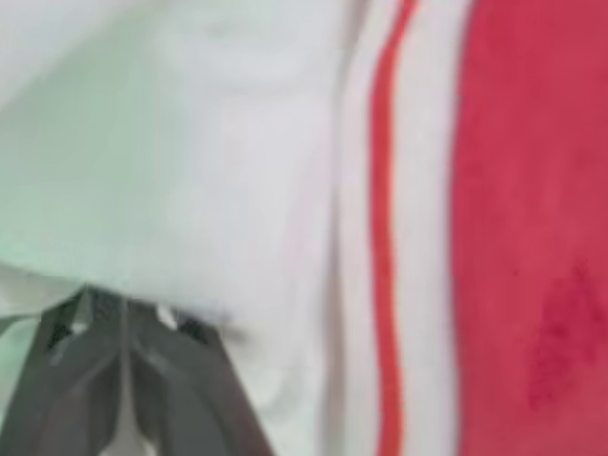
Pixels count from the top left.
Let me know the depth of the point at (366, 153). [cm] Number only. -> 11.0
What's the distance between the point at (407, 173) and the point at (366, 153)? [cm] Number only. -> 0.7
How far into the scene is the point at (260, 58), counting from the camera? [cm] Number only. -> 9.7
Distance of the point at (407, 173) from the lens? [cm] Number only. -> 11.3
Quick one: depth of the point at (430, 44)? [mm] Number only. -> 111
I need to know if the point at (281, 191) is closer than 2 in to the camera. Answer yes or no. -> No.
